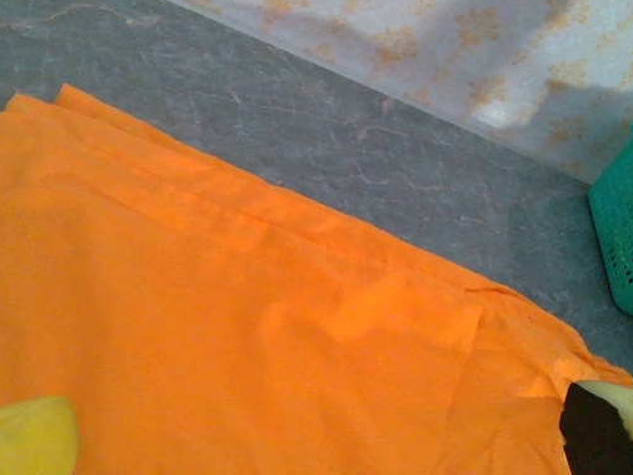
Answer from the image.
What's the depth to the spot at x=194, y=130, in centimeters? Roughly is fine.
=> The camera is 41 cm from the spot at x=194, y=130.
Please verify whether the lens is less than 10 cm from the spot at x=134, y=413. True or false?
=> false
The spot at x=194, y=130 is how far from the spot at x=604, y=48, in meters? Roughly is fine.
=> Around 0.49 m.
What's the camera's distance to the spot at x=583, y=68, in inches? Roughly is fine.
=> That's 23 in.
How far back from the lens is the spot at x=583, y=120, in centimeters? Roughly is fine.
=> It's 66 cm away.
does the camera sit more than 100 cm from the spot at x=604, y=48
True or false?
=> false
